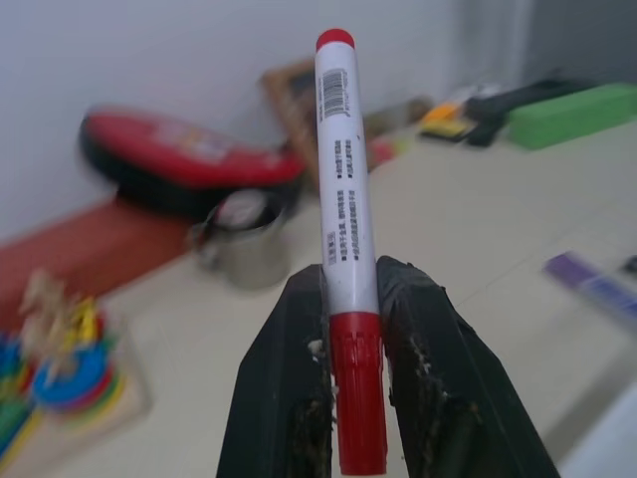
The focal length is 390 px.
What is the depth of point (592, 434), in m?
0.23
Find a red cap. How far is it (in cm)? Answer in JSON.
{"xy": [354, 331], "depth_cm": 8.8}
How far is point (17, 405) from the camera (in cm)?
29.2
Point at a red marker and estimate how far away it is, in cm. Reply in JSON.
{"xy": [345, 214], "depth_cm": 10.1}
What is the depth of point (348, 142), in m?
0.11
